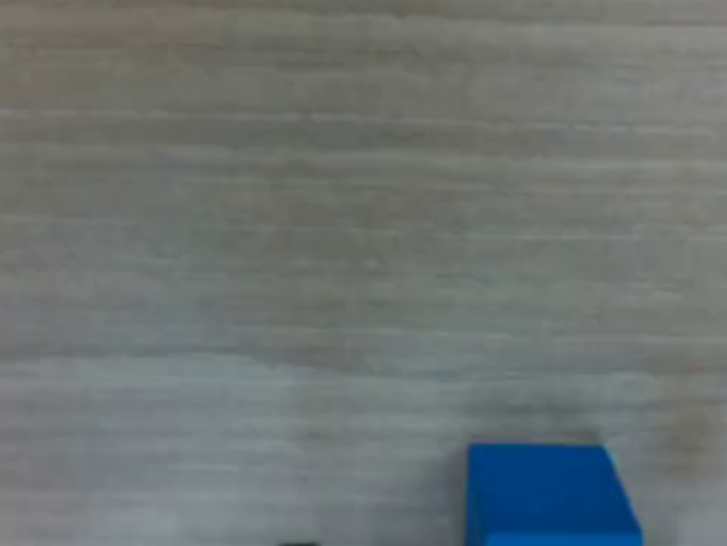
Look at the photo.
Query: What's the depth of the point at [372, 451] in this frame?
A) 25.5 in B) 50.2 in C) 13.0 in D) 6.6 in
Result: D) 6.6 in
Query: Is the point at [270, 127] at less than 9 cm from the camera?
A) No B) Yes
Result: A) No
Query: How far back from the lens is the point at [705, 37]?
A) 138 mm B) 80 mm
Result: A) 138 mm
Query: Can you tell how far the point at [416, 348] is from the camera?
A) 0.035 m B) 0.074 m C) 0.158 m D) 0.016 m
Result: C) 0.158 m
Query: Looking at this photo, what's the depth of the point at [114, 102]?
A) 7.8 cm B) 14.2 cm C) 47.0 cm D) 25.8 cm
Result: B) 14.2 cm
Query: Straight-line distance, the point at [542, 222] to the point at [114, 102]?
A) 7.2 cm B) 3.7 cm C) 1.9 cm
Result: A) 7.2 cm
